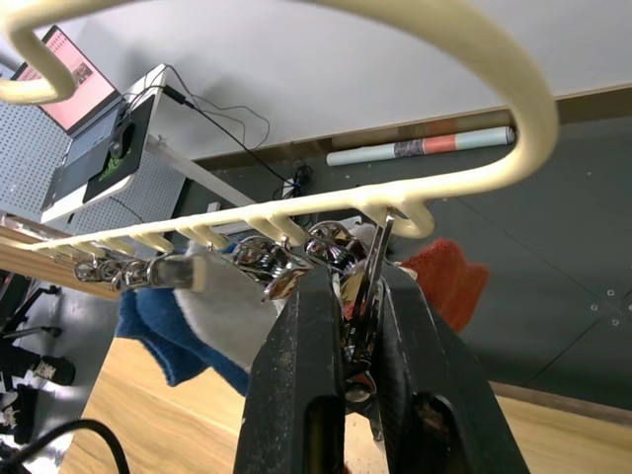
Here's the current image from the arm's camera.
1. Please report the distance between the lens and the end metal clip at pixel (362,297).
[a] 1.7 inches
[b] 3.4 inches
[b] 3.4 inches
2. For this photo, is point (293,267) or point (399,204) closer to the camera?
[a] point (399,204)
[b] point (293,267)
[a] point (399,204)
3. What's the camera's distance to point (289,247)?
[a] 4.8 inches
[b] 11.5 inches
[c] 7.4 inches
[a] 4.8 inches
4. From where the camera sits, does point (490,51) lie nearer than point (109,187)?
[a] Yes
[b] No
[a] Yes
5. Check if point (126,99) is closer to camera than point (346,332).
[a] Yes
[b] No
[b] No
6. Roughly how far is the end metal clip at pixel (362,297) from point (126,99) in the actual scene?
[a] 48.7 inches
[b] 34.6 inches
[a] 48.7 inches
